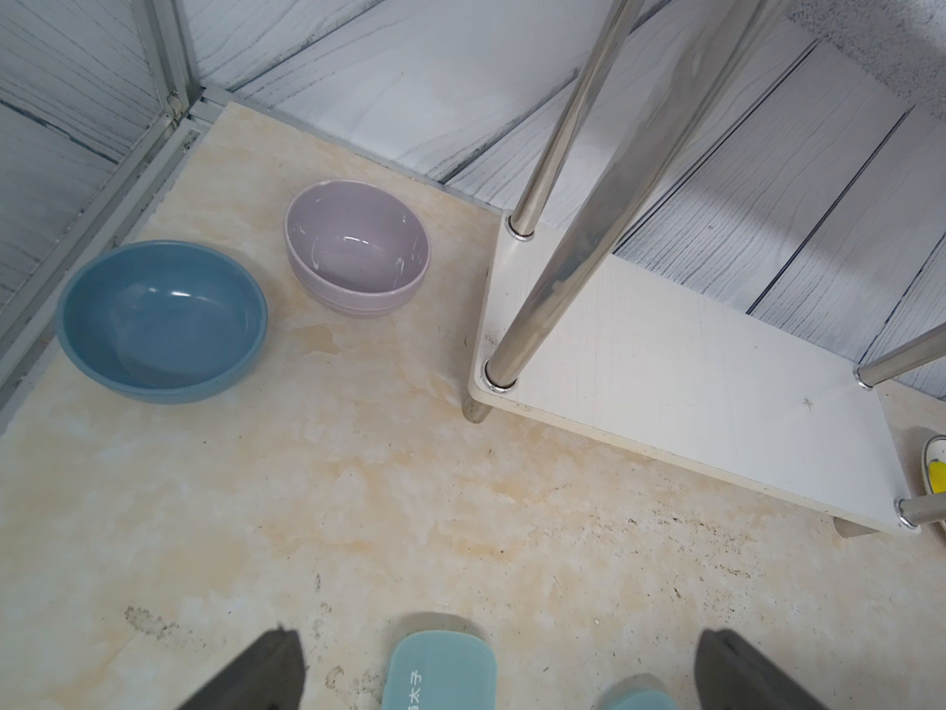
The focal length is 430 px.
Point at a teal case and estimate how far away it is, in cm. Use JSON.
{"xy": [440, 691], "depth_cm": 28.0}
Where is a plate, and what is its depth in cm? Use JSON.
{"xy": [944, 447], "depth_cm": 58.7}
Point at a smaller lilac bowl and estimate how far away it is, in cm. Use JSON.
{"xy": [355, 235], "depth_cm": 38.1}
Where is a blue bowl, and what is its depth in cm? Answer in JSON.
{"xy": [160, 309], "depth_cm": 31.6}
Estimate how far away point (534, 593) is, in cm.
33.9
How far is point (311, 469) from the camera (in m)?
0.317
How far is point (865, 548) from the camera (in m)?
0.493
